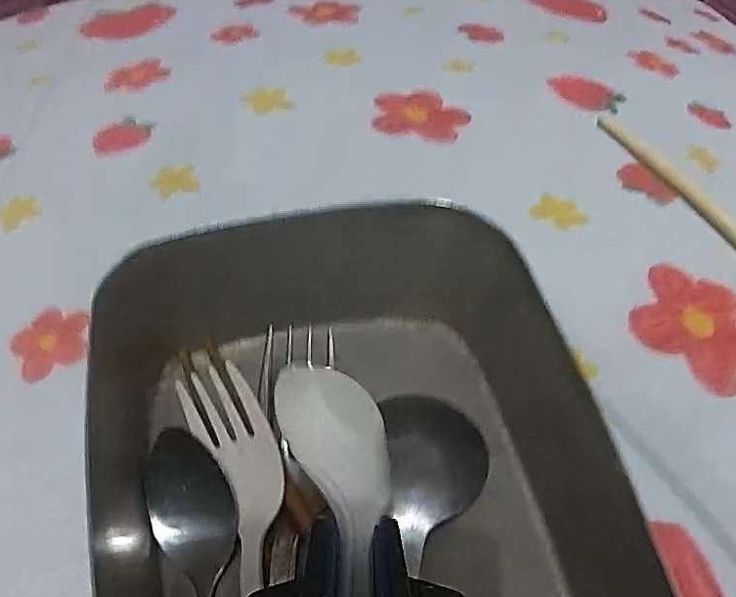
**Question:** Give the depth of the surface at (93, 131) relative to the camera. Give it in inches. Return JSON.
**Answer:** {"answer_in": 12.3}

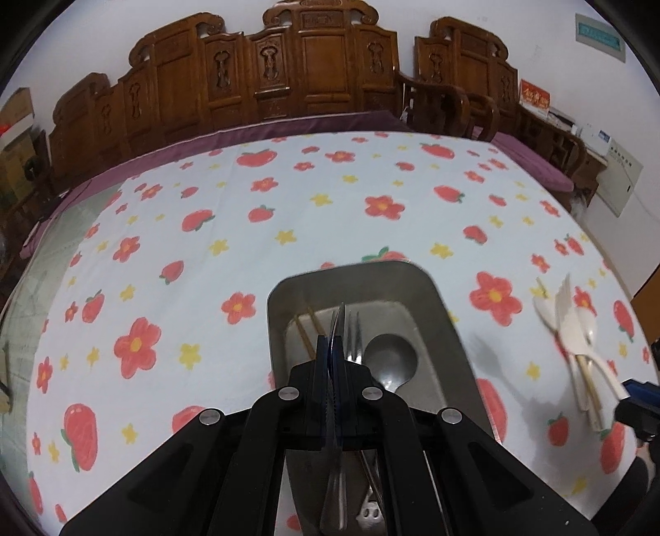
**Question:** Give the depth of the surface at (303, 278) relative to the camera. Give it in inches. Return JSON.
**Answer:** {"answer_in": 7.3}

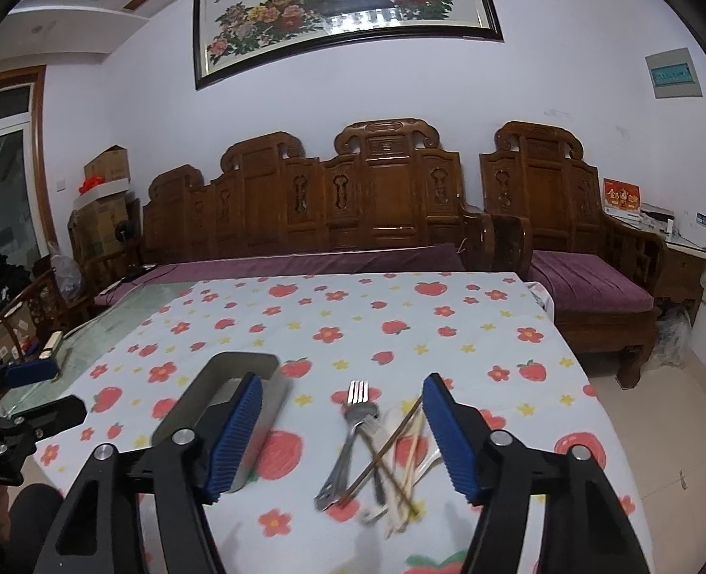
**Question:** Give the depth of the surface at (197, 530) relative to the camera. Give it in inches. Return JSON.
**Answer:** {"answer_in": 1.5}

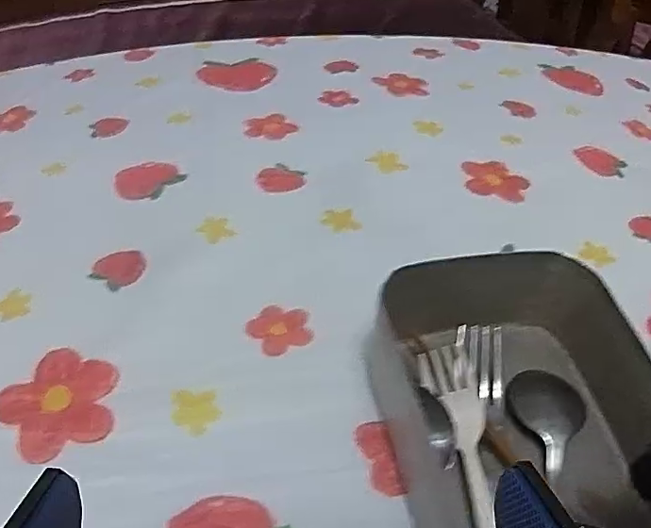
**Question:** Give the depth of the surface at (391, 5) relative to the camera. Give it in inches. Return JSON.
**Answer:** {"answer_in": 43.3}

